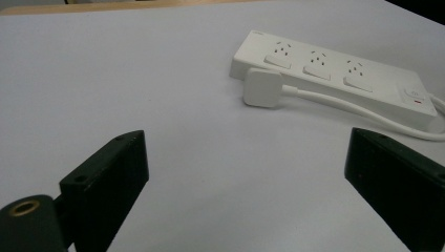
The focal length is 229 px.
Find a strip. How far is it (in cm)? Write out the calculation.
Location: (336, 73)
Edges: (232, 63), (437, 113)
Span in the image = √((437 − 232)² + (113 − 63)²) = 211 px
Actual span ≈ 21.3 cm
Depth = focal length × actual span ÷ span in the image = 229 × 21.3 ÷ 211 = 23.1 cm
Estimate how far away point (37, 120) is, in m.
0.197
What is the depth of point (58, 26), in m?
0.311
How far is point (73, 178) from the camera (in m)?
0.060
